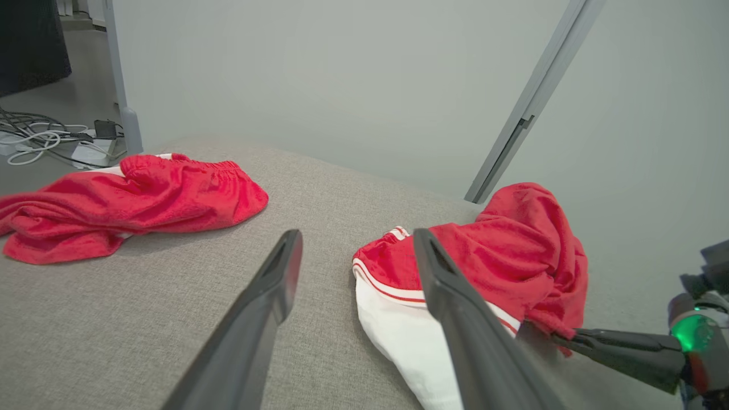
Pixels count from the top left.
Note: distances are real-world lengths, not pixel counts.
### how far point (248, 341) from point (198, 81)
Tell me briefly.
Going straight from point (248, 341) to point (198, 81) covers 822 mm.

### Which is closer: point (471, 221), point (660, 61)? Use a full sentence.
In this photo, of point (471, 221) and point (660, 61), the one closer to the camera is point (471, 221).

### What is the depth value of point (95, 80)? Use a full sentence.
From where the picture was taken, point (95, 80) is about 1459 mm away.

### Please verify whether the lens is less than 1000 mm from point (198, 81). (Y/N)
Y

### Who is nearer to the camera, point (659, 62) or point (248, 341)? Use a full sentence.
Weighing point (659, 62) against point (248, 341) for camera distance, the nearer is point (248, 341).

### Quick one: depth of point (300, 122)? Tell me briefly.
From the lens, point (300, 122) is about 728 mm away.

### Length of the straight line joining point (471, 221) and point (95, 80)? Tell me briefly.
As the crow flies, point (471, 221) to point (95, 80) is 2075 mm.

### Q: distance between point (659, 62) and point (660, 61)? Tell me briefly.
Point (659, 62) and point (660, 61) are 4 mm apart.

